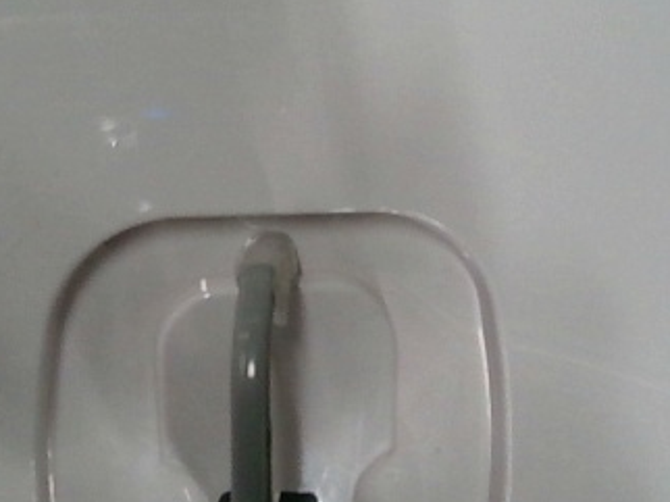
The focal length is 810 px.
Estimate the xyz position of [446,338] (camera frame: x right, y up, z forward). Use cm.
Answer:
(2.6, -2.0, 18.7)

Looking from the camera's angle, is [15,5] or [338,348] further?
[338,348]

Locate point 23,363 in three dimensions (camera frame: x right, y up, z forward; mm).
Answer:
(-67, -24, 170)

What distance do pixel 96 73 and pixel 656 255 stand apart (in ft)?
0.435

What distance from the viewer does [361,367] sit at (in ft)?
0.606

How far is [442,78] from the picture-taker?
177mm

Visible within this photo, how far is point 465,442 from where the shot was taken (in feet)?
0.618

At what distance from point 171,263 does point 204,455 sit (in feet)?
0.139

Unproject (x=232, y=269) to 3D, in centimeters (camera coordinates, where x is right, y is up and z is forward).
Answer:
(-2.3, -0.4, 17.6)

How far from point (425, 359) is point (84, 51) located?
0.100 metres

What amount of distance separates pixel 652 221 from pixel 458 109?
0.054 metres

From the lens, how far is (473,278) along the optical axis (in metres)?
0.187

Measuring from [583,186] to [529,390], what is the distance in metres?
0.049

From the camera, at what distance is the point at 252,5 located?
0.167m

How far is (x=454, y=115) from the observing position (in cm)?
17.9

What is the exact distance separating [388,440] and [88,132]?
9.5cm

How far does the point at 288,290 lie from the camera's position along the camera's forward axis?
0.178 meters

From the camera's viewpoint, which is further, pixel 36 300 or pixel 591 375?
pixel 591 375

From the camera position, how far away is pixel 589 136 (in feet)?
0.608

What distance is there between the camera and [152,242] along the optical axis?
0.175m

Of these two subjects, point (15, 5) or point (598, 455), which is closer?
point (15, 5)
